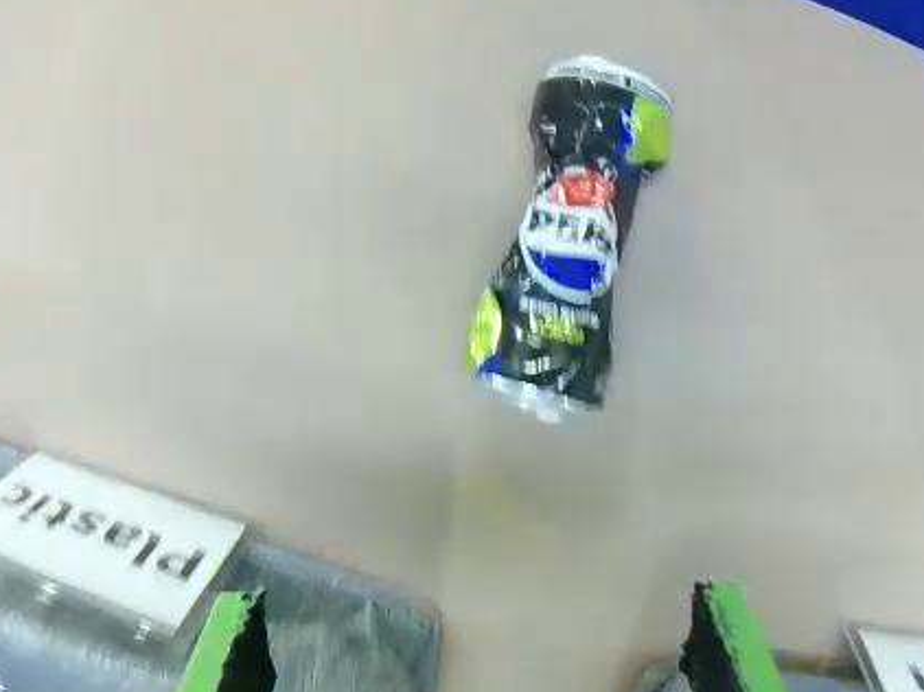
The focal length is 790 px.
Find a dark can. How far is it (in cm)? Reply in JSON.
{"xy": [570, 237], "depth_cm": 28.2}
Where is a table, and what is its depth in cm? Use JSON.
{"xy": [97, 167], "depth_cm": 33.3}
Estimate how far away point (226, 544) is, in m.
0.317
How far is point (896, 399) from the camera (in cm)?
32.4
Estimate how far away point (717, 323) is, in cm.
32.6
